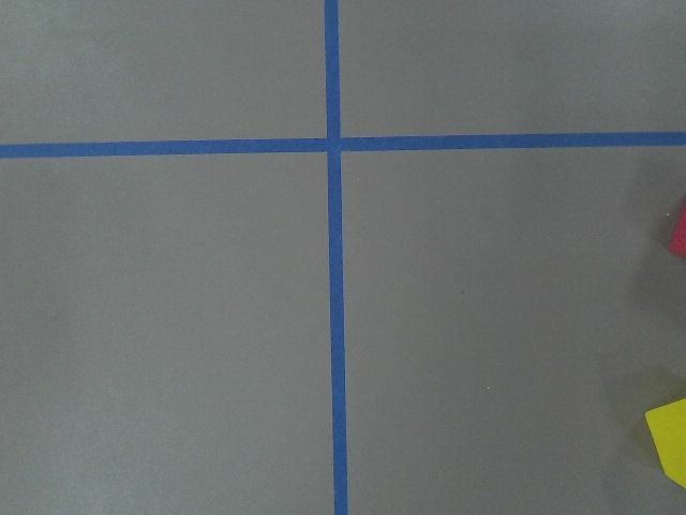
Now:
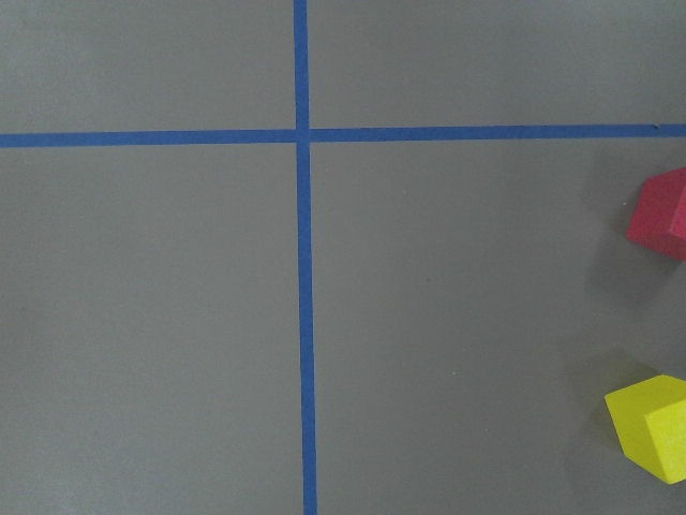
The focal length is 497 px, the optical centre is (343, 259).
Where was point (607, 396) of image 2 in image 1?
[648, 413]
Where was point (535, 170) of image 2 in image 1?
[574, 178]
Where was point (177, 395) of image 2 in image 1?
[207, 406]
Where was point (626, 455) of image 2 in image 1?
[667, 474]
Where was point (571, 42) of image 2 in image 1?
[613, 45]
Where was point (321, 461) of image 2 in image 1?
[351, 475]
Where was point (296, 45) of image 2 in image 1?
[327, 51]
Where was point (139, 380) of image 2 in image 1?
[170, 391]
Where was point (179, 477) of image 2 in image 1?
[209, 489]
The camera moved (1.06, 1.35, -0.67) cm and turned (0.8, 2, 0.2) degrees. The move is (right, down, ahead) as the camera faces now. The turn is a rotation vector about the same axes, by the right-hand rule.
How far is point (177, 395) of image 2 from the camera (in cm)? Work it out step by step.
Match in image 1: (207, 406)
Lens distortion: small
Corrected for the turn = (207, 406) rotated by (-0.8, -2, -0.2) degrees = (188, 416)
Disparity in y = 416 − 395 = 21 px
Pixels from centre = 416 − 259 = 157 px
Depth = (focal length × move down − pixels from centre × move ahead) / disparity = (497 × 1.35 − 157 × (-0.67)) / 21 = (670.95 − (-105.19)) / 21 = 776.14 / 21 = 37.0 cm
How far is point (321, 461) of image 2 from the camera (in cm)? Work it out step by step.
Match in image 1: (351, 475)
Lens distortion: small
Corrected for the turn = (351, 475) rotated by (-0.8, -2, -0.2) degrees = (334, 483)
Disparity in y = 483 − 461 = 22 px
Pixels from centre = 483 − 259 = 224 px
Depth = (focal length × move down − pixels from centre × move ahead) / disparity = (497 × 1.35 − 224 × (-0.67)) / 22 = (670.95 − (-150.08)) / 22 = 821.03 / 22 = 37.3 cm
